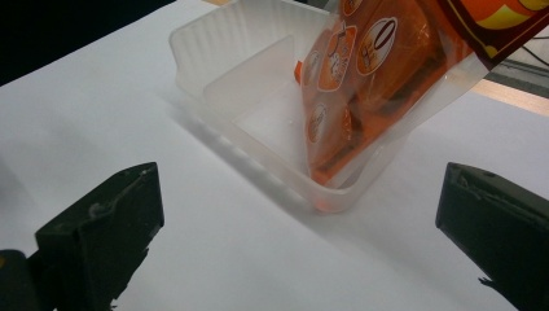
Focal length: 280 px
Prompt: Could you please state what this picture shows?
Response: The picture shows a colourful packet leaning in a translucent plastic container, viewed between two dark gripper fingers.

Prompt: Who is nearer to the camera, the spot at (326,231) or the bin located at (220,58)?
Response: The spot at (326,231)

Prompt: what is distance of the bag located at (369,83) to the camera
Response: Roughly 17.7cm

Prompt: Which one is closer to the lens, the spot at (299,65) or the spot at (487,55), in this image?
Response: The spot at (487,55)

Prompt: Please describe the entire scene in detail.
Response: A translucent white plastic container rests on a white surface, with an orange and red packet standing at an angle partly inside it. Two dark gripper fingers extend into view from the left and right edges. The upper left corner of the background is black.

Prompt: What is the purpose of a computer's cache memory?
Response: Cache memory stores frequently used data so that the processor can access it quickly.

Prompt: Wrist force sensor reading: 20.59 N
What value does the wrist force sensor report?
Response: The wrist force sensor reports 20.59 N.

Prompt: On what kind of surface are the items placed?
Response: A plain white surface.

